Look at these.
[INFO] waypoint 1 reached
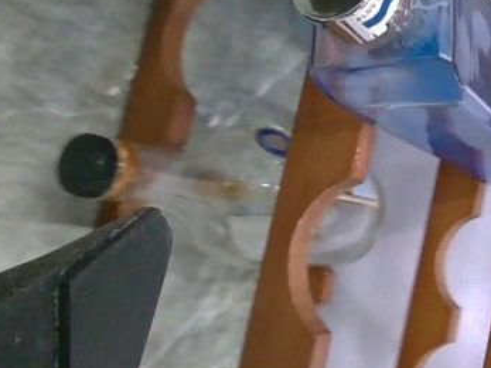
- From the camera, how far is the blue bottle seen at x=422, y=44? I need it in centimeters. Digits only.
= 21.1
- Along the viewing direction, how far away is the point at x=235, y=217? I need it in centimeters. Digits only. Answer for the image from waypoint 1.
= 42.6
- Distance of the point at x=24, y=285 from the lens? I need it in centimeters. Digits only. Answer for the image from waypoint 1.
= 10.3
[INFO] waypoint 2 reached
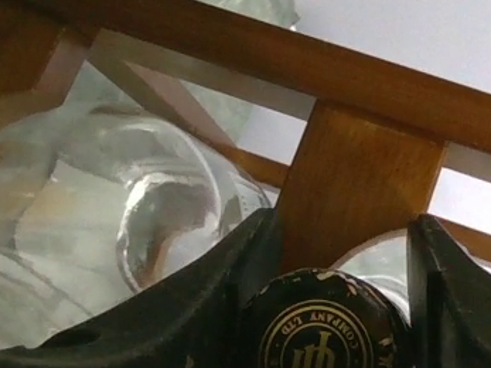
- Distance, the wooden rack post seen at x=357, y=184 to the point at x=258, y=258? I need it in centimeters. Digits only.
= 4.4
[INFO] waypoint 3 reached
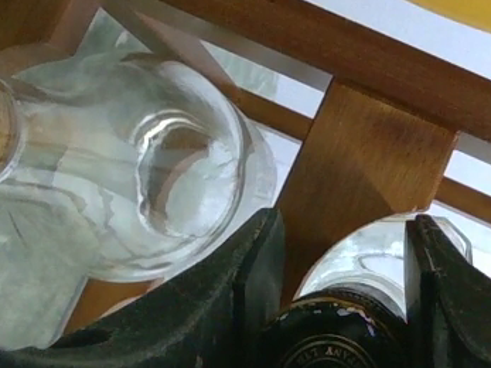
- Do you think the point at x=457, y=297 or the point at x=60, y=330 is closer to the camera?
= point at x=457, y=297
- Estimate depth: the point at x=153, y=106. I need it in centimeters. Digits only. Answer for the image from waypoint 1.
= 34.7
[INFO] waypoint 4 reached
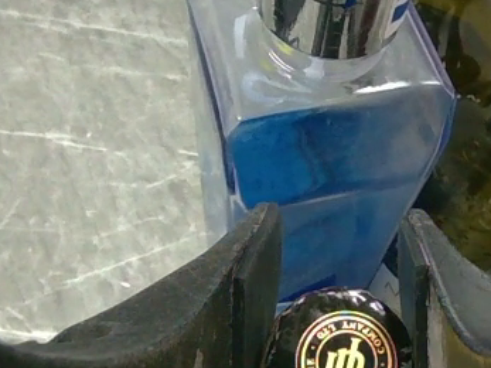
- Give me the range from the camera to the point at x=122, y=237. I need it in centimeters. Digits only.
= 42.5
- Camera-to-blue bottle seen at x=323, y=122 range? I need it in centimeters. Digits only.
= 14.5
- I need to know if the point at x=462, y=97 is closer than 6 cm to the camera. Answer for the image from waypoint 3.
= no
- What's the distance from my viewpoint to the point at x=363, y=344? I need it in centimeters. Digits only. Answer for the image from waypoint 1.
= 58.0
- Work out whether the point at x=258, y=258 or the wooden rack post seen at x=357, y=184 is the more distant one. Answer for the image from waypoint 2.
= wooden rack post seen at x=357, y=184
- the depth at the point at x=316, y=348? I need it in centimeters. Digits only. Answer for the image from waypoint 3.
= 10.4
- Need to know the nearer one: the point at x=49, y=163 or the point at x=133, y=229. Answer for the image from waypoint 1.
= point at x=133, y=229
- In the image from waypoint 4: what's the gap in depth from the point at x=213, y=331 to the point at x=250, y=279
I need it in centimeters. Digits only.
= 2.4
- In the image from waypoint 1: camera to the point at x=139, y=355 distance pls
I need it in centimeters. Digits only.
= 14.0
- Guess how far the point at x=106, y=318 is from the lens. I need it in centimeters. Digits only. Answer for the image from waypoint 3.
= 8.9
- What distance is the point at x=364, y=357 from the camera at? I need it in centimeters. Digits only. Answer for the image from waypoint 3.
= 10.2
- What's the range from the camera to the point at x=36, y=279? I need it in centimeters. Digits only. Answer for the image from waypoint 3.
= 32.9
